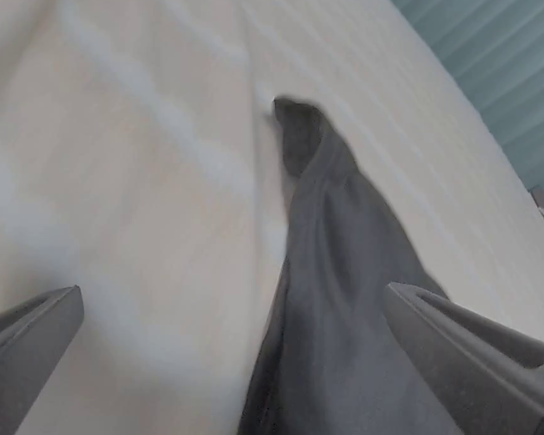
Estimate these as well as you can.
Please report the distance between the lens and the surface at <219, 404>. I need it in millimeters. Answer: 109 millimeters.
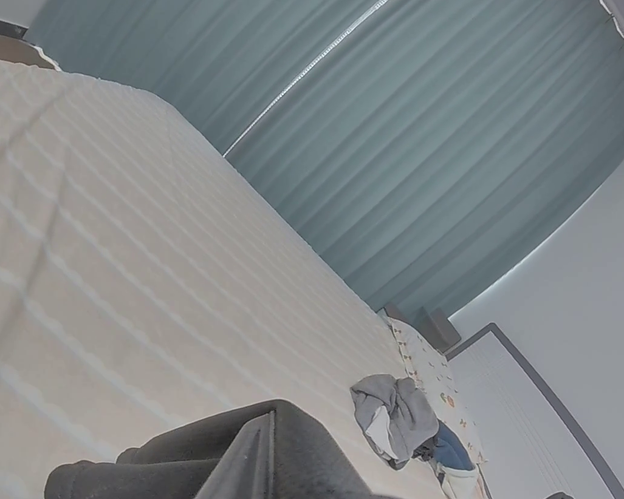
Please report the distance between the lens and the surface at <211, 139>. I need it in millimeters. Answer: 1615 millimeters.
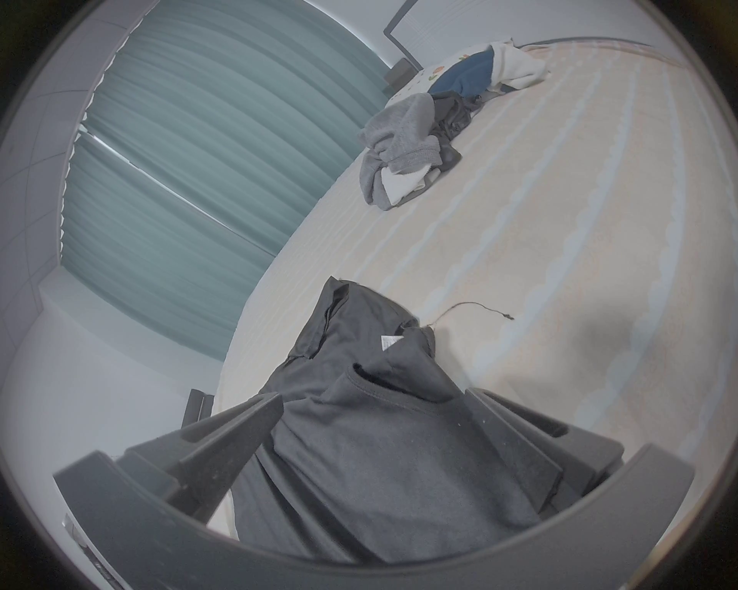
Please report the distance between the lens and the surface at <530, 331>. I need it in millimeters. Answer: 113 millimeters.
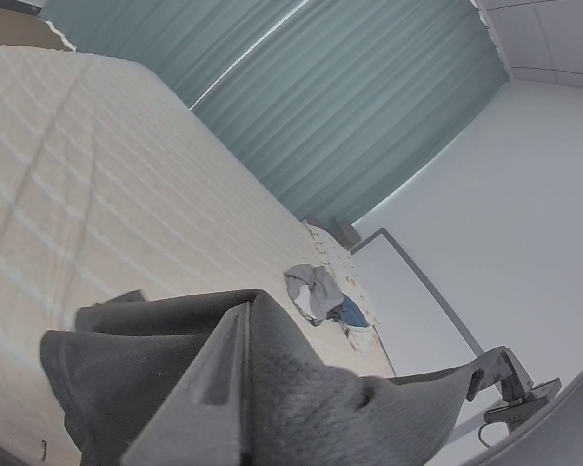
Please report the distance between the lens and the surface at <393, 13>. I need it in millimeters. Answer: 1300 millimeters.
